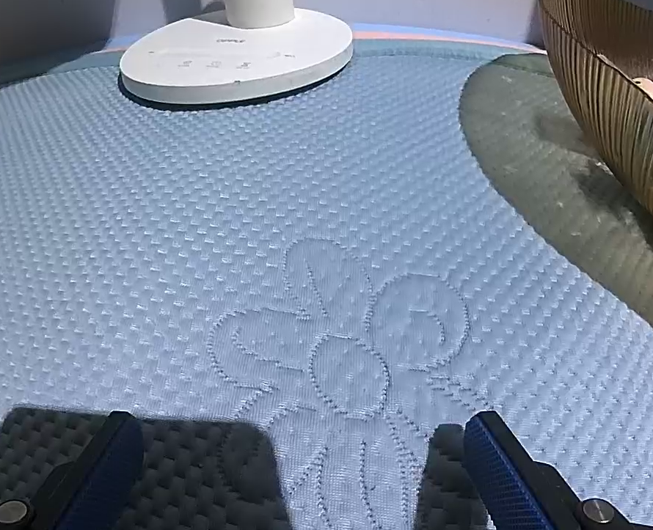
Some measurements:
does the spot at pixel x=125, y=346 sit further than 30 centimetres away from the lens

Nope.

What's the distance to the spot at pixel x=241, y=420 from the camera position? I need it in cm.

12.4

Determine whether the spot at pixel x=163, y=60 or the spot at pixel x=433, y=33 is closer to the camera.

spot at pixel x=163, y=60

Estimate the camera's range to the spot at pixel x=612, y=341. I need it in cm.

14.1

I'd like to know the distance between the spot at pixel x=433, y=33 and the spot at pixel x=343, y=484. I need it in cm.

35.0

Could you estimate how far the spot at pixel x=343, y=484 is from the camera? I need it in cm.

11.2

